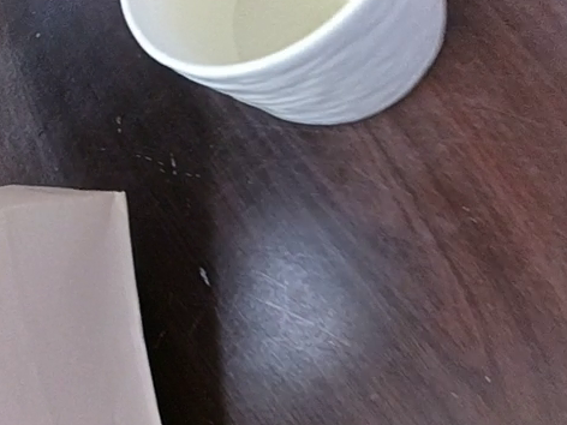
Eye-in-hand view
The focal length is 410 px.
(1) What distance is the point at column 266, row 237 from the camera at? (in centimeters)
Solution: Maybe 19.4 centimeters.
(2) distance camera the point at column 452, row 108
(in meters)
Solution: The point at column 452, row 108 sits about 0.155 meters away.
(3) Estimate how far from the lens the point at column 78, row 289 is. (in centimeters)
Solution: Approximately 16.9 centimeters.
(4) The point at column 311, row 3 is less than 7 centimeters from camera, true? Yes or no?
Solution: no
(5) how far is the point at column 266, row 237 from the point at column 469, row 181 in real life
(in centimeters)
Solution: 9.6 centimeters or so.
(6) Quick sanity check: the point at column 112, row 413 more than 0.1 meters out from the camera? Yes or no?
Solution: yes
